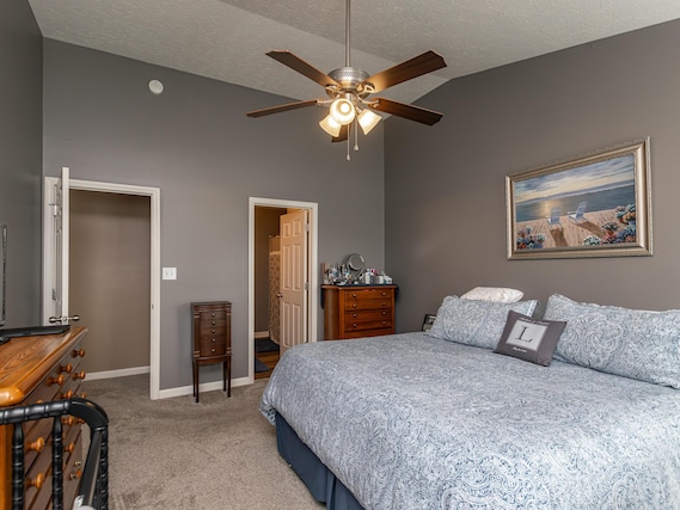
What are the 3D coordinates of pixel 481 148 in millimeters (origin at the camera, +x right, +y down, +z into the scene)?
(1352, -1017, 3676)

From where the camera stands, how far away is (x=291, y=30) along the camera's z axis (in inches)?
124

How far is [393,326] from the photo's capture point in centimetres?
473

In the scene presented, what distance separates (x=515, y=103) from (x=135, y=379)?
4846 mm

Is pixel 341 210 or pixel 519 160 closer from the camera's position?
pixel 519 160

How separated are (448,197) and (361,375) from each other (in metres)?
2.63

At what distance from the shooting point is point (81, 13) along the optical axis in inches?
122

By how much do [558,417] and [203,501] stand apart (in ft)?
6.19

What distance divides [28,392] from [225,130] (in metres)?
3.67

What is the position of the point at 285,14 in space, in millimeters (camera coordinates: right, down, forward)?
(-403, -1771, 2875)

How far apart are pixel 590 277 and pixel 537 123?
1.33 m

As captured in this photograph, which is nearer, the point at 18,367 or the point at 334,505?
the point at 18,367

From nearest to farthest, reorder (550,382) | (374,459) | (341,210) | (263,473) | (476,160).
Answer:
(374,459), (550,382), (263,473), (476,160), (341,210)

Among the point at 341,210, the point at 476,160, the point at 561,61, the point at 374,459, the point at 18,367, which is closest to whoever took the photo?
the point at 18,367

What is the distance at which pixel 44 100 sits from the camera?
3480 mm

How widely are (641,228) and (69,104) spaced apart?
469 centimetres

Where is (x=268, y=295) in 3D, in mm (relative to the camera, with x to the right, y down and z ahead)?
(-1255, 716, 6857)

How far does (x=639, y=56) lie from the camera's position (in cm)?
251

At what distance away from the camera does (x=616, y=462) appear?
1.28m

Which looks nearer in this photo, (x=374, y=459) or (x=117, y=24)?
(x=374, y=459)

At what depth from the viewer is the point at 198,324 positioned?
3.83m

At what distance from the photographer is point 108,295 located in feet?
15.1

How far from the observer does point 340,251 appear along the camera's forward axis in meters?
4.87
